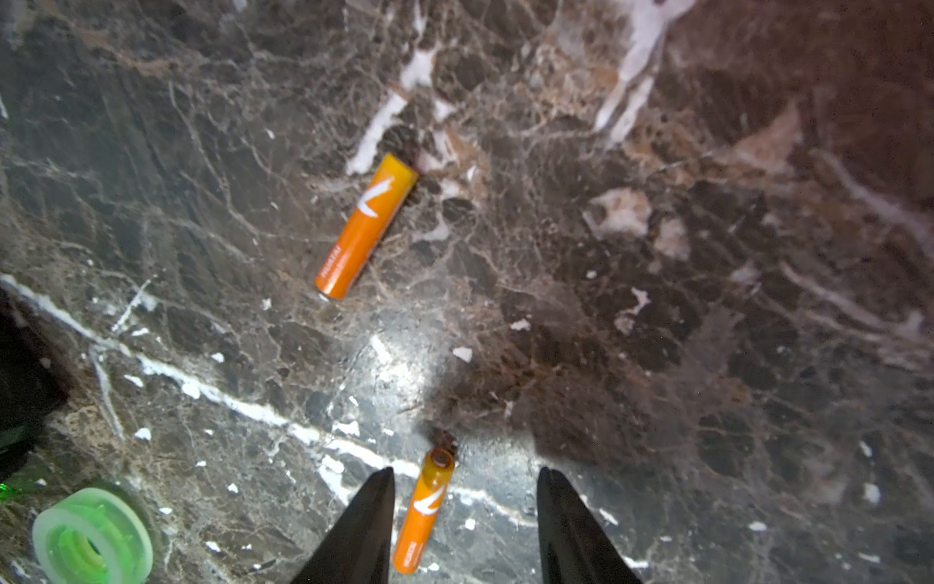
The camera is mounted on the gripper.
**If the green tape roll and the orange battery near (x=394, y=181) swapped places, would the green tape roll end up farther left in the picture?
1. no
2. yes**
1

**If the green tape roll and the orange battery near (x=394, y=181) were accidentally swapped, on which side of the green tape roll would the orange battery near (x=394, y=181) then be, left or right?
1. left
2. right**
1

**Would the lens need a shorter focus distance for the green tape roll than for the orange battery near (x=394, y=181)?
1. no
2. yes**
1

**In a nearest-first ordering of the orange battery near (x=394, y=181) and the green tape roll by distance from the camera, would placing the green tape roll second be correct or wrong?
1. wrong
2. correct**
2

